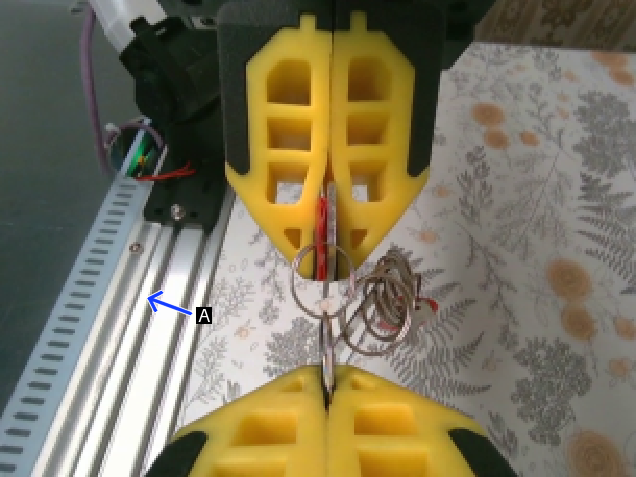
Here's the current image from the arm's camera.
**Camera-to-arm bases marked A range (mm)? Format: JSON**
{"result_mm": 340}

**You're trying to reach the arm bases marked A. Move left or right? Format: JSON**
{"result": "left"}

